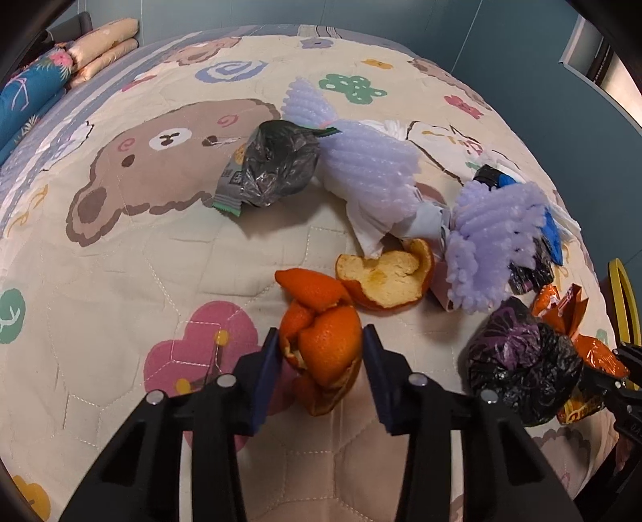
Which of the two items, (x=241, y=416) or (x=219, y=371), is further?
(x=219, y=371)

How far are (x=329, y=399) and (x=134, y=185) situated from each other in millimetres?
219

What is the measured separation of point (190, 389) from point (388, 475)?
0.109 meters

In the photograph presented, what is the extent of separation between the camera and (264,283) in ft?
0.449

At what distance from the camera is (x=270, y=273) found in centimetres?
14.0

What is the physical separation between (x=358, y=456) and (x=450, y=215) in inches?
5.70

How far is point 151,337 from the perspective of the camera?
111 millimetres

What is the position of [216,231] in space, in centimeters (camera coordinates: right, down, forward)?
(-6.8, -2.7, 15.0)

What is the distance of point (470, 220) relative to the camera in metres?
0.093

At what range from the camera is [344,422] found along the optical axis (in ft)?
0.342

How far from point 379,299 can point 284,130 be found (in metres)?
0.101

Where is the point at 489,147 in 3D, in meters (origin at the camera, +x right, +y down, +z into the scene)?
(0.244, -0.180, 0.259)

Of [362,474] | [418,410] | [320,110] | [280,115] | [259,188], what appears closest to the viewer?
[418,410]

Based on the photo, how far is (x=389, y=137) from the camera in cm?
10.9

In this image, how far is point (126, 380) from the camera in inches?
3.69

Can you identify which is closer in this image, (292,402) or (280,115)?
(292,402)

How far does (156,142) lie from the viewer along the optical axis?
0.183 m
